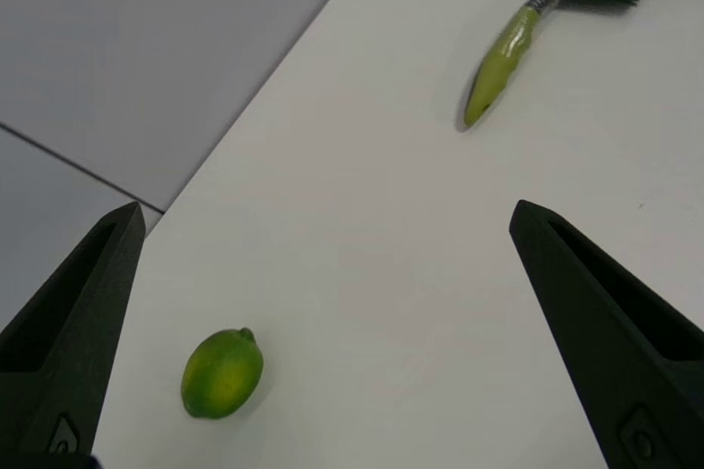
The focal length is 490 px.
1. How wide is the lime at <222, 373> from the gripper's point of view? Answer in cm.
8.0
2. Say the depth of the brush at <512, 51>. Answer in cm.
43.4
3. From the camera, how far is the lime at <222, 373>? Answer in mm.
416
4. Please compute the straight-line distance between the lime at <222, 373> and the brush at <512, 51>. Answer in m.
0.383
